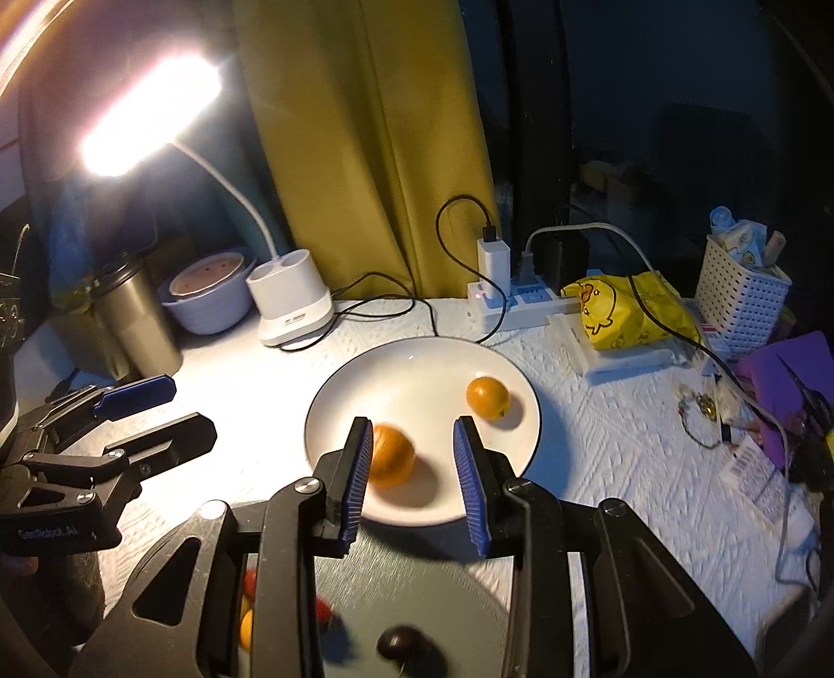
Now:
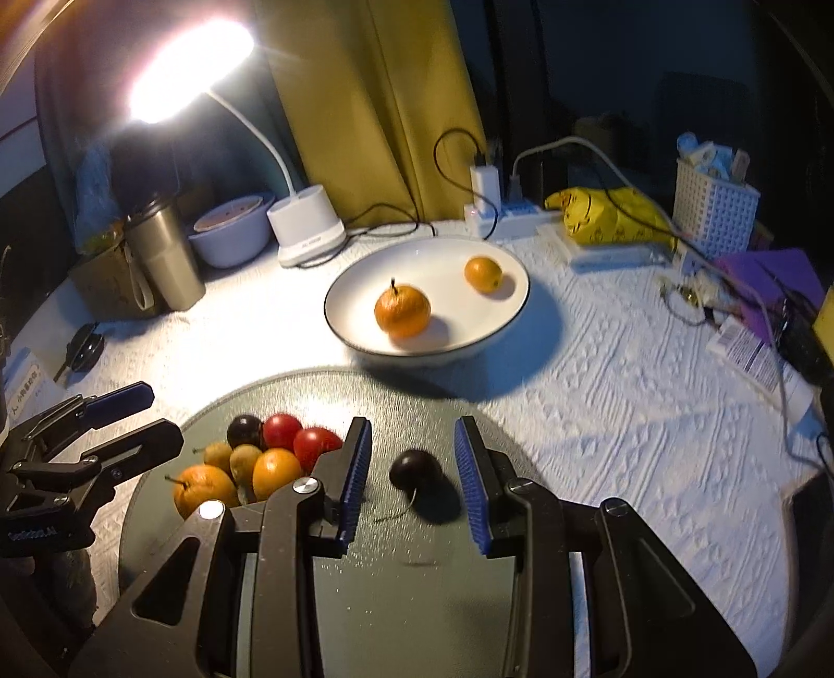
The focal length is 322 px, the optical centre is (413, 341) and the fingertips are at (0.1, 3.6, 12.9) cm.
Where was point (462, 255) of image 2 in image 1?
[463, 363]
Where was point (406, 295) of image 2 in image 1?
[396, 444]
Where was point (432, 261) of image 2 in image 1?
[428, 368]
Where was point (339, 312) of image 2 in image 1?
[321, 433]
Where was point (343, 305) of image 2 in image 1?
[326, 424]
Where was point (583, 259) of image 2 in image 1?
[600, 368]
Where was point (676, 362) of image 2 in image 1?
[686, 500]
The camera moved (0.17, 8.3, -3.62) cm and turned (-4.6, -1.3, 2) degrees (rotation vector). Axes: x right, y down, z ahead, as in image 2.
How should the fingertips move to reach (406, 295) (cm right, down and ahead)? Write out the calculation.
Match in image 1: (396, 444)
Lens distortion: small
With the camera's turn undone = (396, 444) rotated by (4.6, 1.3, -2) degrees = (407, 416)
Parallax in y = 416 − 295 = 121 px
Pixels from centre = 416 − 341 = 75 px
Depth = (focal length × move down − pixels from centre × move ahead) ÷ parallax = (322 × 8.3 − 75 × (-3.62)) ÷ 121 = (2672.6 − (-271.5)) ÷ 121 = 2944.1 ÷ 121 = 24.3 cm
Right of the camera = (x − centre x) × depth ÷ focal length = (406 − 413) × 24.3 ÷ 322 = -0.5 cm
Down from the camera = (y − centre y) × depth ÷ focal length = (295 − 341) × 24.3 ÷ 322 = -3.5 cm
Offset = (right, down, depth) − fingertips = (-0.5, -3.5, 24.3) − (0.1, 3.6, 12.9) = (-0.6, -7.1, 11.4) cm
Between the fingers? no
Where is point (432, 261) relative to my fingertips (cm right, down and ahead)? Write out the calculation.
Match in image 1: (428, 368)
Lens distortion: small
With the camera's turn undone = (428, 368) rotated by (4.6, 1.3, -2) degrees = (436, 341)
Parallax in y = 341 − 261 = 80 px
Pixels from centre = 341 − 341 = 0 px
Depth = (focal length × move down − pixels from centre × move ahead) ÷ parallax = (322 × 8.3 − 0 × (-3.62)) ÷ 80 = (2672.6 − 0) ÷ 80 = 2672.6 ÷ 80 = 33.4 cm
Right of the camera = (x − centre x) × depth ÷ focal length = (432 − 413) × 33.4 ÷ 322 = 2.0 cm
Down from the camera = (y − centre y) × depth ÷ focal length = (261 − 341) × 33.4 ÷ 322 = -8.3 cm
Offset = (right, down, depth) − fingertips = (2.0, -8.3, 33.4) − (0.1, 3.6, 12.9) = (1.9, -11.9, 20.5) cm
Between the fingers? no
